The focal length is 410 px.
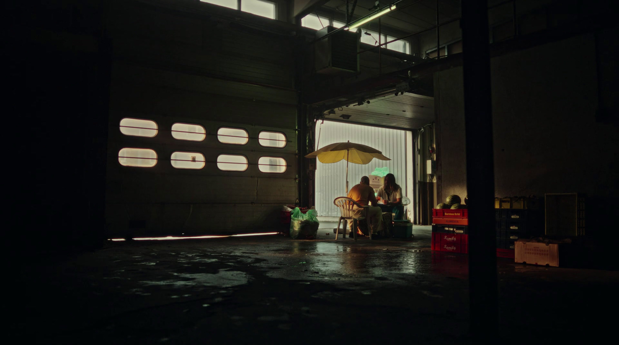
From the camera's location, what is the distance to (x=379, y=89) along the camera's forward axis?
33.9 feet

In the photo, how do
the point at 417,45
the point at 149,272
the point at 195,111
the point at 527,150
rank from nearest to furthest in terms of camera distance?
1. the point at 149,272
2. the point at 527,150
3. the point at 195,111
4. the point at 417,45

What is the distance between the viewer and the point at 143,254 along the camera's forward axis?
713 centimetres

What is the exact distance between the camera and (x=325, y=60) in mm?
10875

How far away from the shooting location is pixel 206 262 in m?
6.27

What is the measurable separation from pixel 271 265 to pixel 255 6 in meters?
8.27

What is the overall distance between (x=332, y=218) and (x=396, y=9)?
11037mm

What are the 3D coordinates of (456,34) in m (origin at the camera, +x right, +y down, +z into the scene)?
(4.93, -4.63, 13.66)

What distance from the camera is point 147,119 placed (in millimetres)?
9656

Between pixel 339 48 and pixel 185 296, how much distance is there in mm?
8504

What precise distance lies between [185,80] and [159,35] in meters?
1.20

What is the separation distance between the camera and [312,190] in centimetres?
1215

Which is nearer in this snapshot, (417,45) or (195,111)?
(195,111)

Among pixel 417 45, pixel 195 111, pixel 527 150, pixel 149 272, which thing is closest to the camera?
pixel 149 272

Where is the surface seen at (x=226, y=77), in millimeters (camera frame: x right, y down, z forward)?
(-2167, -2496, 10656)

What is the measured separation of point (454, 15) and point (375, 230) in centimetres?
767

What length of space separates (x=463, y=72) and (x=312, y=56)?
9101 millimetres

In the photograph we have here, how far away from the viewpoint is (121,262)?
6180 millimetres

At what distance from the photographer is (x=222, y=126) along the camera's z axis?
1064cm

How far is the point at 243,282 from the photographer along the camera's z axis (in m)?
4.68

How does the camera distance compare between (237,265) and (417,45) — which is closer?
(237,265)

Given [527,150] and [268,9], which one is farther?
[268,9]

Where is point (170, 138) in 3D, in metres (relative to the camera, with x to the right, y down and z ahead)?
(-3.40, -0.82, 9.98)
